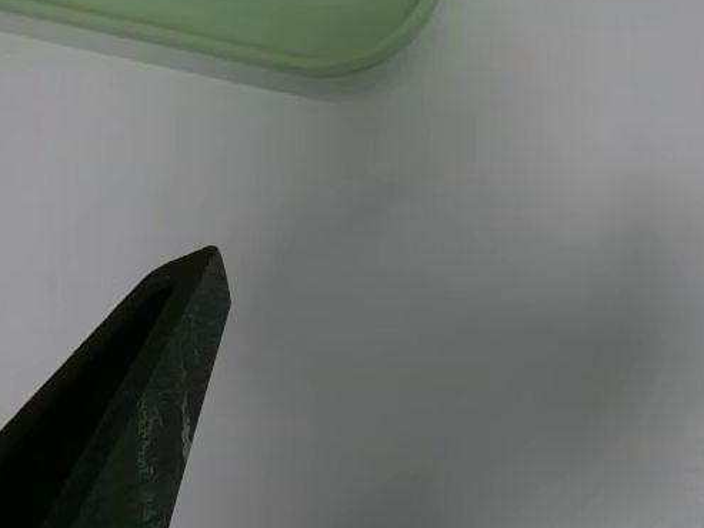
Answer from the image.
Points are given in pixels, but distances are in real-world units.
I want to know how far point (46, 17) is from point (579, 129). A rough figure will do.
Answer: 6 inches
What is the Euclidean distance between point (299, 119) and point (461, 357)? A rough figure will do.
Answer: 3 inches
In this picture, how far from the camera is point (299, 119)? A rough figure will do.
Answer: 10 inches
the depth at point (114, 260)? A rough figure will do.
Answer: 10 inches
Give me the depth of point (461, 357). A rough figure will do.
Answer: 9 inches
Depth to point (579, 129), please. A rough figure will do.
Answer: 10 inches
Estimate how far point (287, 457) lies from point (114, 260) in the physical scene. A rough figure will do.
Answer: 3 inches
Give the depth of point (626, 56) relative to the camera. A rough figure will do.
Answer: 10 inches
